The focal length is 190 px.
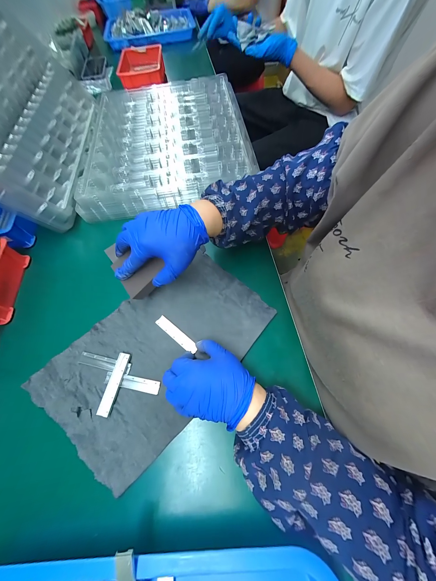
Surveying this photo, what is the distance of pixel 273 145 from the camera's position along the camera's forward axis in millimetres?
716

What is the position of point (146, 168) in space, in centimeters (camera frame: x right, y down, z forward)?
(-15.8, -27.1, 42.8)

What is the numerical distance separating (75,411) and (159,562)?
0.189m

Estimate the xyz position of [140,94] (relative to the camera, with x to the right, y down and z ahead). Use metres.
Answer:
(-0.220, -0.556, 0.544)

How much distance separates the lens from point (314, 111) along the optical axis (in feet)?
2.325

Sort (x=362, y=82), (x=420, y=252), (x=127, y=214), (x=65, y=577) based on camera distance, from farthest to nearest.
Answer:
(x=362, y=82), (x=127, y=214), (x=65, y=577), (x=420, y=252)

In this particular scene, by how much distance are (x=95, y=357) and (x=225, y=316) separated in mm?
211

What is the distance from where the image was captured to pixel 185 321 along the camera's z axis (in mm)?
318

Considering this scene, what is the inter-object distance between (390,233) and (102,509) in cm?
44.9

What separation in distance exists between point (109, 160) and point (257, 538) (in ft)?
2.240

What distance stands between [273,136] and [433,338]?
82.0 centimetres

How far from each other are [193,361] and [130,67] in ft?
3.360

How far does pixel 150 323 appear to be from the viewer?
0.318m

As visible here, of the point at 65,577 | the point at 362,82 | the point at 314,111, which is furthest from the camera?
the point at 314,111

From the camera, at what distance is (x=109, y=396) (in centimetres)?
27.2

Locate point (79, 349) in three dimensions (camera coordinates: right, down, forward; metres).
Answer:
(-0.220, 0.095, 0.306)

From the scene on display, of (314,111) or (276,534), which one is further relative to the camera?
(314,111)

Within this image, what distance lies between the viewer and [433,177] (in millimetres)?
148

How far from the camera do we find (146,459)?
241 mm

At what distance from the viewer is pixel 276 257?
1320 mm

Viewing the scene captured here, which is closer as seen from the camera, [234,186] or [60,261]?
[234,186]

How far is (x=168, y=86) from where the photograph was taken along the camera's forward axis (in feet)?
1.792

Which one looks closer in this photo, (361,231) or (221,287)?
(361,231)
